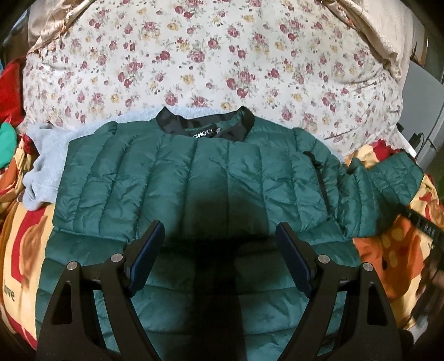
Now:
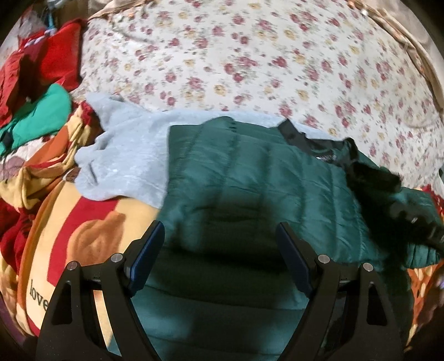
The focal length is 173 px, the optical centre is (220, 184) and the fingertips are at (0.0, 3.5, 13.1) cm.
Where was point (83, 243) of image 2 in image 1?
[27, 242]
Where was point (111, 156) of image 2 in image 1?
[43, 175]
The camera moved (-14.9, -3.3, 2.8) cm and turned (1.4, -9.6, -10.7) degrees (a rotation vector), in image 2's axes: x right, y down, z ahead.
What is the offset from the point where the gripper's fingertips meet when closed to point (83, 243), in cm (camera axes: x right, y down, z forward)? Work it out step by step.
Match in image 1: (27, 242)
Lens distortion: too large to triangulate
Depth ≈ 16.1 cm
Right of the camera ≈ -17.6 cm
Down from the camera ≈ 7.6 cm
From the fingertips = (right, down, depth) - fingertips = (-17.6, 7.6, 16.1) - (0.0, 3.5, 13.1) = (-17.6, 4.1, 3.0) cm
Would closing now pinch that exact spot? no
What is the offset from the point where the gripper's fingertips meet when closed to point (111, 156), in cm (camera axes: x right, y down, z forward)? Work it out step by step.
Match in image 1: (43, 175)
Lens distortion: too large to triangulate
Depth ≈ 27.2 cm
Right of the camera ≈ -20.3 cm
Down from the camera ≈ -5.2 cm
From the fingertips = (right, down, depth) - fingertips = (-20.3, -5.2, 27.2) - (0.0, 3.5, 13.1) = (-20.3, -8.7, 14.1) cm
Would closing now pinch that exact spot? no
